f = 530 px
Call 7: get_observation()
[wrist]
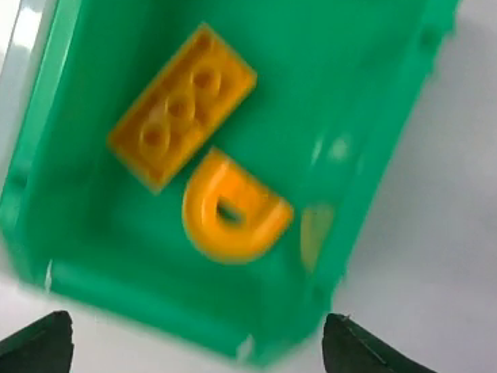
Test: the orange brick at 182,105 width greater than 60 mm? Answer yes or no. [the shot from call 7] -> No
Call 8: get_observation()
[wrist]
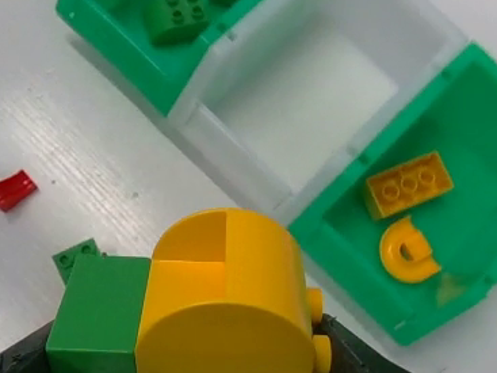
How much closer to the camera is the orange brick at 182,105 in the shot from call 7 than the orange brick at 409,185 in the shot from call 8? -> 180 mm
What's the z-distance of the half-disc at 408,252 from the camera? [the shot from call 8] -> 411 mm
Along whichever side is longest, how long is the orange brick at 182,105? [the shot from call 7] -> 66 mm
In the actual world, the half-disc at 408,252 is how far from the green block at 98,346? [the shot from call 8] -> 346 mm
